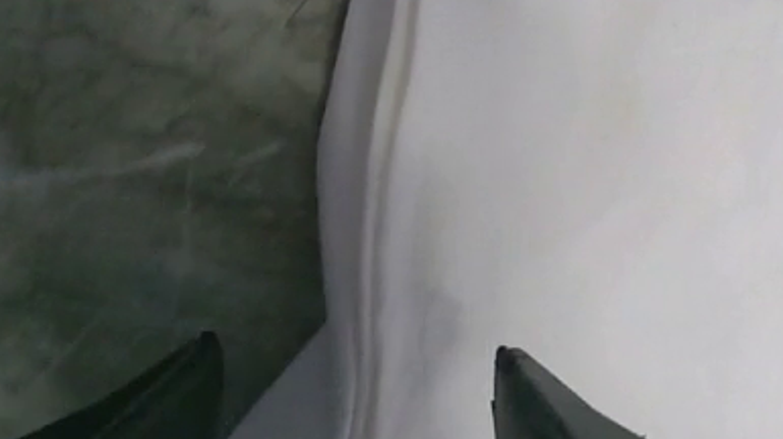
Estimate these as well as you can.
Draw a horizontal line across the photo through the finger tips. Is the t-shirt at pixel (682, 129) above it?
yes
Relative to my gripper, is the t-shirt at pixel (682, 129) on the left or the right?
right
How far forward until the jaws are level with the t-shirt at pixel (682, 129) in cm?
7.1 centimetres
